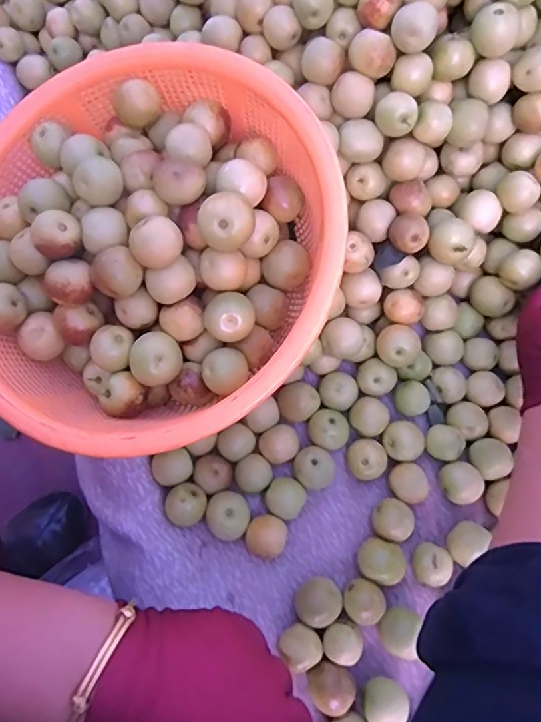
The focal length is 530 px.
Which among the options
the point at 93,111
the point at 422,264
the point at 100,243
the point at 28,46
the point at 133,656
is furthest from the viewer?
the point at 28,46

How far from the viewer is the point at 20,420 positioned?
12.32 inches

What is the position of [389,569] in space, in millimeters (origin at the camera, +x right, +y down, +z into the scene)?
(83, 145, 384)

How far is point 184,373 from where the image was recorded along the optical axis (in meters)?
0.358

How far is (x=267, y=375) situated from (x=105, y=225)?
0.147 metres

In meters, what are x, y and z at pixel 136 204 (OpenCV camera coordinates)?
(-0.086, -0.101, 0.329)

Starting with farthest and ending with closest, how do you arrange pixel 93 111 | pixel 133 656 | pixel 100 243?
1. pixel 93 111
2. pixel 100 243
3. pixel 133 656

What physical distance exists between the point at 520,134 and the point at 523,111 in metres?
0.019

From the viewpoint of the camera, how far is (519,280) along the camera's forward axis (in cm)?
39.8

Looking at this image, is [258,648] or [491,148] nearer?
[258,648]

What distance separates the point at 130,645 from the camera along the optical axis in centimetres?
25.5

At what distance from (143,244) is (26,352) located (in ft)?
0.408

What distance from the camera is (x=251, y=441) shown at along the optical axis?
41.3cm

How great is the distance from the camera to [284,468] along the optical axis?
414 millimetres

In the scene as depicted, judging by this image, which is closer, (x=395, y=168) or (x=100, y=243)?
(x=100, y=243)

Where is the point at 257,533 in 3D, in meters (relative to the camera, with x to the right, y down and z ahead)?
(-0.010, 0.122, 0.387)

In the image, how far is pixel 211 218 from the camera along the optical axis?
31.1 cm

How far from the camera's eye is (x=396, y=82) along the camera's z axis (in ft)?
1.216

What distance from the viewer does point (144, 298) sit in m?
0.350

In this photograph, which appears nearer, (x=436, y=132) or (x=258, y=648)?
(x=258, y=648)

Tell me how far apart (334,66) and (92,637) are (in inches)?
15.16

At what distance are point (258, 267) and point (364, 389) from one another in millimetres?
130

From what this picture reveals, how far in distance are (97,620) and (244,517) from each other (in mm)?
146
